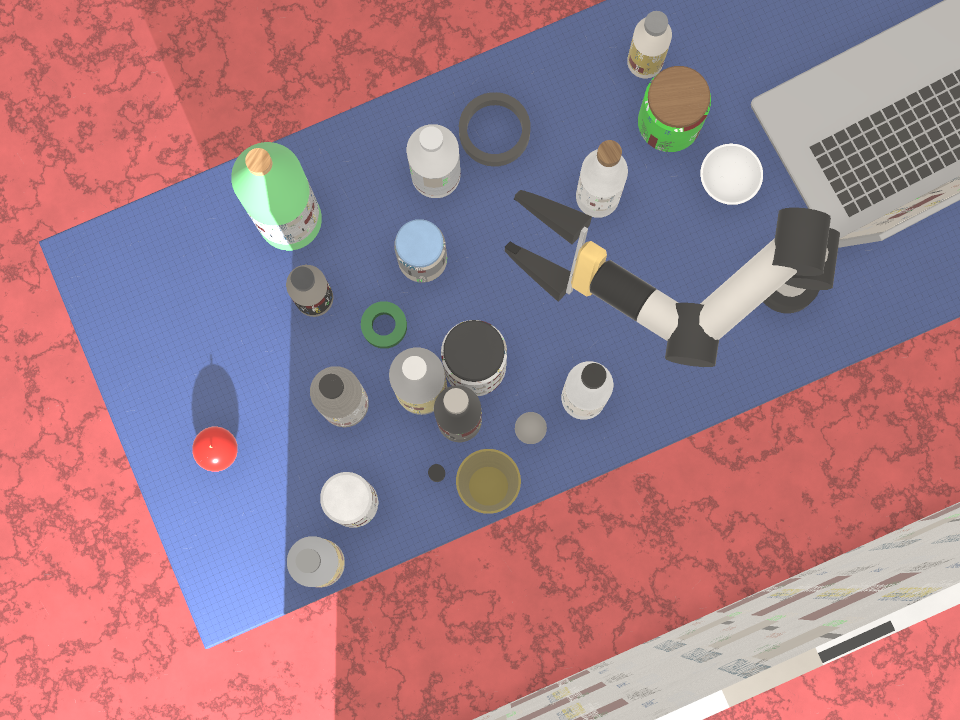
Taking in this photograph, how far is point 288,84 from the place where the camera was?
308.0 centimetres

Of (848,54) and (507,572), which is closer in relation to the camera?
(848,54)

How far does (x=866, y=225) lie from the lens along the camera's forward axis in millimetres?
2230

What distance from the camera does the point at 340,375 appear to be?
2.075 m

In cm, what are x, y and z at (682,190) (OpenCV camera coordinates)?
(27.8, -23.2, 227.1)

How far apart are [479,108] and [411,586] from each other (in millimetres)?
1011

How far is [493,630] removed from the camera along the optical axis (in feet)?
9.640

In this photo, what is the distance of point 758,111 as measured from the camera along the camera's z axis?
2.273 metres

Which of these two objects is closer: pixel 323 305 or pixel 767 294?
pixel 767 294

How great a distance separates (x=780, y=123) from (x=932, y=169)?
0.707 ft

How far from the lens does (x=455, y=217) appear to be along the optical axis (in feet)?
7.440

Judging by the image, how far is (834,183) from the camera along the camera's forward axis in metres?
2.257

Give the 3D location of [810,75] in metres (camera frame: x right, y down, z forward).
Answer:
(0.455, -0.392, 2.280)

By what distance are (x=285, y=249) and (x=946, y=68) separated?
94.2cm

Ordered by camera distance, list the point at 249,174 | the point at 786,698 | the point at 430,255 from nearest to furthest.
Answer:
the point at 249,174 → the point at 430,255 → the point at 786,698

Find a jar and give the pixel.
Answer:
(674, 108)

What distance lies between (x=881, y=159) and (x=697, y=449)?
33.65 inches

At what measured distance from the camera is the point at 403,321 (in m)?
2.229
